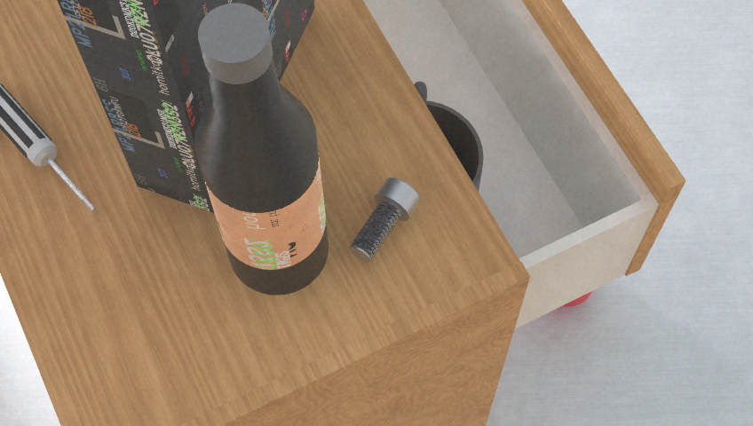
Query: Camera distance of the bolt located at <384, 216> in m? Tell me briefly.
Result: Approximately 0.694 meters.
Query: Pixel <656, 114>: how much farther than the bottle located at <259, 158> in m? Tell me briefly.
Result: 0.763 meters more distance.
Query: Give the depth of pixel <368, 320> relative to the camera. Answer in m. Tell me briefly.
Result: Around 0.688 meters.
Query: Please report the distance between the lens and pixel <380, 114>. Answer in m. Tell me briefly.
Result: It's about 0.745 meters away.
Query: Work out how far pixel <164, 195> is from the camera's viewpoint. Answer in m. Tell me briefly.
Result: It's roughly 0.721 meters from the lens.
Query: Range to pixel <435, 155> in m? Tell me briefly.
Result: Maybe 0.733 meters.
Query: From this vantage point, how far off is pixel <361, 25> in m? Tell me briefly.
Result: I'd say 0.774 meters.
Query: In this picture, how far from the camera is pixel <170, 346> in m? Tell me briefly.
Result: Estimated at 0.682 meters.
